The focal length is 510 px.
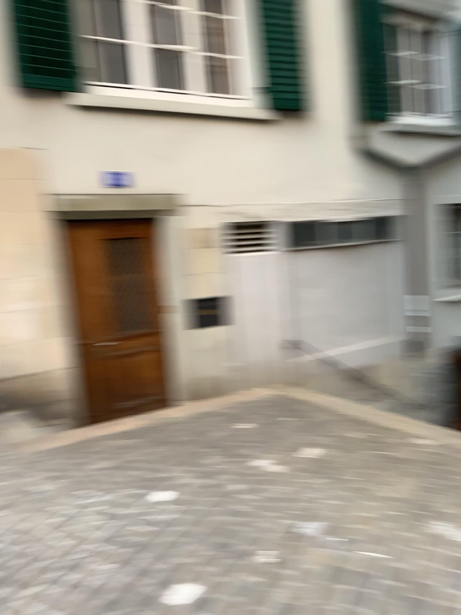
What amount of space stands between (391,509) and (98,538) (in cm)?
139

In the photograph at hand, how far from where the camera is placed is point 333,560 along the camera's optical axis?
6.86 feet

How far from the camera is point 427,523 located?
7.63 feet

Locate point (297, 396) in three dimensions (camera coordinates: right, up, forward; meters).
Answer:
(0.63, -0.88, 4.74)

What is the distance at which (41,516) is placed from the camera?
2600 millimetres

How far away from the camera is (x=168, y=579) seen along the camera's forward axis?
2062mm

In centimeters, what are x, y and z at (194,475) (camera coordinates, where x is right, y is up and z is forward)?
(-20, -101, 297)

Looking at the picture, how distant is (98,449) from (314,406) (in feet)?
5.97

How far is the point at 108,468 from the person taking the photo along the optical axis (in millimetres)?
3160

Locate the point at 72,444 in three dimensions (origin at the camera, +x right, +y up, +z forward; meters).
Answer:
(-1.12, -1.02, 3.66)

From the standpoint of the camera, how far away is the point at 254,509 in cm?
254

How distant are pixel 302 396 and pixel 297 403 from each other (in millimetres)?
278

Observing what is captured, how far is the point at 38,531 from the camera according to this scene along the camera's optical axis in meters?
2.47

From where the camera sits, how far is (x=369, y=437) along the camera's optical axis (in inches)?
137

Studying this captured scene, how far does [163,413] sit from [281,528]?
2165mm

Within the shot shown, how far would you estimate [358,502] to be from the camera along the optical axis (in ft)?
8.34
